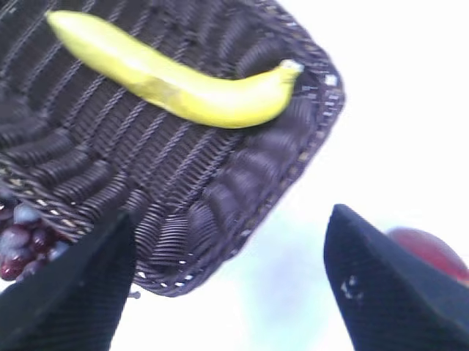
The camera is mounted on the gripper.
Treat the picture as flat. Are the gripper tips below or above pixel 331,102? Below.
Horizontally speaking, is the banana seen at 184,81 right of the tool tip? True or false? false
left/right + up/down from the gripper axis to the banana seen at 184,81 31 mm to the left; 20 mm up.
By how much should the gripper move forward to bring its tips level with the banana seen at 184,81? Approx. 155 mm.
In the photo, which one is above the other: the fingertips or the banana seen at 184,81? The banana seen at 184,81.
